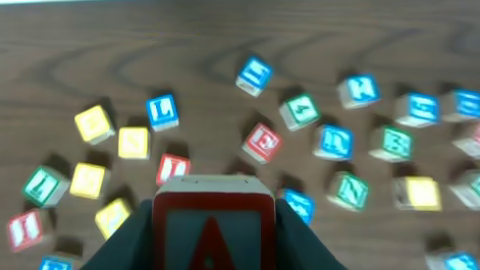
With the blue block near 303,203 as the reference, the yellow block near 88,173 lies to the left in the picture.
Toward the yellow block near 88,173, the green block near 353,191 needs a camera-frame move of 27.9 centimeters left, 2.0 centimeters up and 0.7 centimeters back.
